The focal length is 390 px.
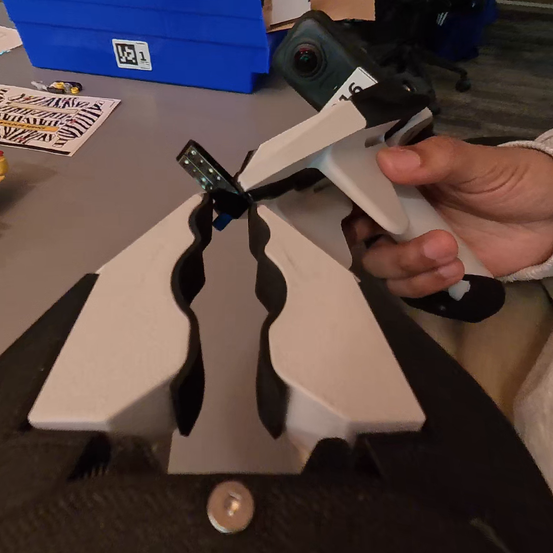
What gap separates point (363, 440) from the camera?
6.7 centimetres

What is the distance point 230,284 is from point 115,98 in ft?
0.901

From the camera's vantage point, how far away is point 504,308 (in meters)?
0.274

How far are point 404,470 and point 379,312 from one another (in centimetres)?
3.4

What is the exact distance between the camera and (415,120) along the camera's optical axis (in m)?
0.203

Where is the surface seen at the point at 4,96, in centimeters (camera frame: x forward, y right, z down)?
(35.9, -28.4, -18.8)

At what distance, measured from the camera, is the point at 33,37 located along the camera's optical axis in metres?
0.380

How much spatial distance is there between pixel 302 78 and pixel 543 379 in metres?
0.213

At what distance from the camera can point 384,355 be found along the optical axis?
80mm

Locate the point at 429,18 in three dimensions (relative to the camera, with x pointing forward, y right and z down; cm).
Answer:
(198.4, 77.1, -134.7)

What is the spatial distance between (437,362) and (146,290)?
0.062 metres

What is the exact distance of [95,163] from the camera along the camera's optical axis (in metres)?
0.305

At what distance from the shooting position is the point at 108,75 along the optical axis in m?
0.407

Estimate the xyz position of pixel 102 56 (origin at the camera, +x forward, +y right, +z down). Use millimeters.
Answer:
(390, -194, -245)

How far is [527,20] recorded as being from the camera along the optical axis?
3075 mm

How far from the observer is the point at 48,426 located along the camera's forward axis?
0.205 ft
